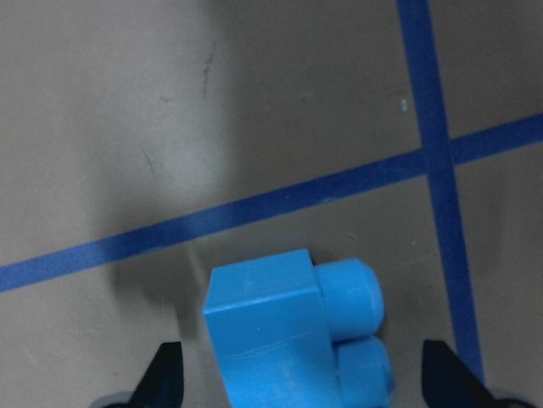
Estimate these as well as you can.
The distance between the lens and the point at 239,166 is 5 in.
The point at 103,178 has a depth from the camera of 5 in.
From the camera's viewpoint, the farther of the point at 148,291 and the point at 314,285 is the point at 148,291.
Between the point at 148,291 and the point at 103,178, the distance is 2 in.
The point at 32,378 sits 6 in from the camera.
The point at 91,179 sits 5 in from the camera.
